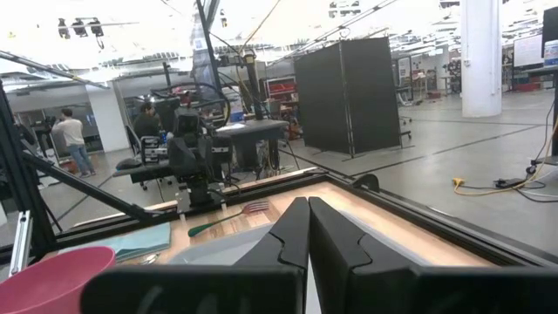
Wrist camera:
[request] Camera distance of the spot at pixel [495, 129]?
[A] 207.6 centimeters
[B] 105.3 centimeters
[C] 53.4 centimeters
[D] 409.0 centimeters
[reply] [D] 409.0 centimeters
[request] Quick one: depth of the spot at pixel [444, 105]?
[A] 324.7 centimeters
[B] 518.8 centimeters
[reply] [B] 518.8 centimeters
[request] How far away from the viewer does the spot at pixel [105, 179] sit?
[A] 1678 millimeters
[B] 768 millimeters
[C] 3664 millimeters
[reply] [C] 3664 millimeters
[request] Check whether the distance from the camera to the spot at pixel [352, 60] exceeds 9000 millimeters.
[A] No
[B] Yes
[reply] [A] No
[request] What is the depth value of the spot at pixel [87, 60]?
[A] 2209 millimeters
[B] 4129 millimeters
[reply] [B] 4129 millimeters
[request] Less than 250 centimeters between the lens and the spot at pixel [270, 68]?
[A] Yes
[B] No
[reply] [B] No
